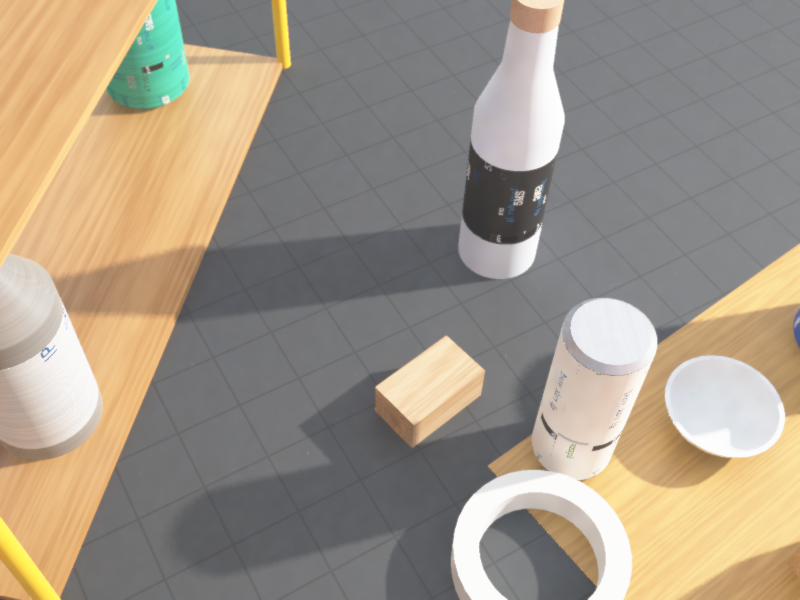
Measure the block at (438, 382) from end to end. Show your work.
True size ≈ 7.0 cm
Opposite edges: (387, 422), (470, 358)
Apparent size = √((470 − 387)² + (422 − 358)²) = 105 px
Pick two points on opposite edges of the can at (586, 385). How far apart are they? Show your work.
True size ≈ 5.0 cm
Opposite edges: (549, 374), (634, 401)
Apparent size = √((634 − 549)² + (401 − 374)²) = 89 px
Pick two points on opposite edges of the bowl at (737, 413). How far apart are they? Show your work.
True size ≈ 7.8 cm
Opposite edges: (668, 379), (779, 434)
Apparent size = √((779 − 668)² + (434 − 379)²) = 124 px
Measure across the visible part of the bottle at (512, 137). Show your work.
True size ≈ 5.8 cm
Opposite edges: (471, 132), (558, 143)
Apparent size = √((558 − 471)² + (143 − 132)²) = 88 px
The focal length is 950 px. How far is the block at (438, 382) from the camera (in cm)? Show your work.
Distance = focal length × true size ÷ apparent size = 950 × 7.0 ÷ 105 = 63.3 cm
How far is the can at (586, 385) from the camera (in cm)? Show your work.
Distance = focal length × true size ÷ apparent size = 950 × 5.0 ÷ 89 = 53.4 cm
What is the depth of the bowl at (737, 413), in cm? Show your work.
Distance = focal length × true size ÷ apparent size = 950 × 7.8 ÷ 124 = 59.8 cm
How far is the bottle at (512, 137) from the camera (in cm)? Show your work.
Distance = focal length × true size ÷ apparent size = 950 × 5.8 ÷ 88 = 62.6 cm
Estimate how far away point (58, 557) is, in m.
0.57
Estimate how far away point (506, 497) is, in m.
0.58
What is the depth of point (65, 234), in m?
0.73
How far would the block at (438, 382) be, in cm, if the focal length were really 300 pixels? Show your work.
Distance = focal length × true size ÷ apparent size = 300 × 7.0 ÷ 105 = 20.0 cm
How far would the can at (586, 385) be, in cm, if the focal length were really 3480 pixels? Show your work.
Distance = focal length × true size ÷ apparent size = 3480 × 5.0 ÷ 89 = 195.5 cm
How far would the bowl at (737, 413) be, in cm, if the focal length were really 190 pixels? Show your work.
Distance = focal length × true size ÷ apparent size = 190 × 7.8 ÷ 124 = 12.0 cm
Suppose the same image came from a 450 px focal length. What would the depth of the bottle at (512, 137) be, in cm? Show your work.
Distance = focal length × true size ÷ apparent size = 450 × 5.8 ÷ 88 = 29.7 cm
